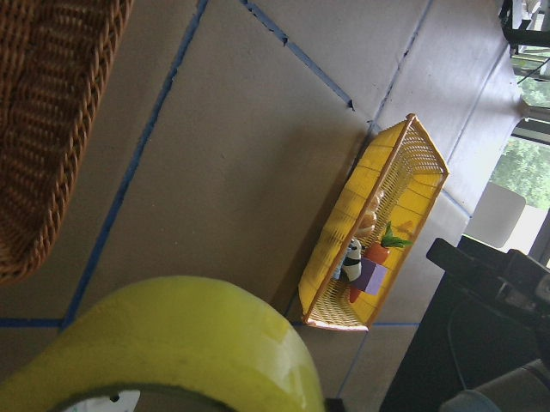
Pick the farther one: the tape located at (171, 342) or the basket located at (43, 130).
Of the tape located at (171, 342) and the basket located at (43, 130), the one with the larger depth is the basket.
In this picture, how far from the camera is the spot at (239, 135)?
The spot at (239, 135) appears at a camera distance of 50.4 cm.
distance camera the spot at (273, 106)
Relative to the camera, the spot at (273, 106) sits at a depth of 52.6 cm.
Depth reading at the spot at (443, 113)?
As far as I can tell, the spot at (443, 113) is 89.6 cm from the camera.
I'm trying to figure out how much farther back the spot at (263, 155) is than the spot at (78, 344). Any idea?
Measured from the camera, the spot at (263, 155) sits behind the spot at (78, 344) by 43.7 cm.
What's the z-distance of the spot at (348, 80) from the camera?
The spot at (348, 80) sits 61.8 cm from the camera.
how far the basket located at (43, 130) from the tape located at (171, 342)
The basket located at (43, 130) and the tape located at (171, 342) are 27.1 cm apart.
